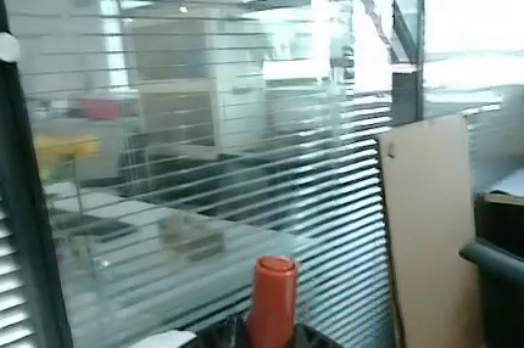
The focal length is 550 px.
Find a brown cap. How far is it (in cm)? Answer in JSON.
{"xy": [271, 318], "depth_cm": 12.8}
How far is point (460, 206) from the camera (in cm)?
140.3
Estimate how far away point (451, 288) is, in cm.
138.4
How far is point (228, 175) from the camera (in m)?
0.91
